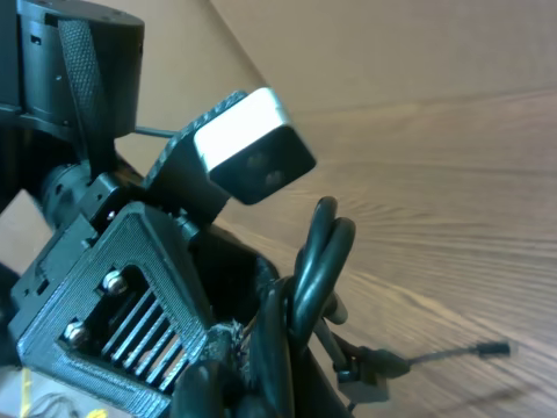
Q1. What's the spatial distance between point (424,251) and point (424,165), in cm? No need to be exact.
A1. 17cm

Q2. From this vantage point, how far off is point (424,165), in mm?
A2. 605mm

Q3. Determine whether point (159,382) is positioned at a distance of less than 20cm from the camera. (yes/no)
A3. yes

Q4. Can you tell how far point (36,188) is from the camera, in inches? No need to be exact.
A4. 8in

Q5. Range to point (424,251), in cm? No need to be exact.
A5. 50cm

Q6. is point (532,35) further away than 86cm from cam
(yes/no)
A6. no

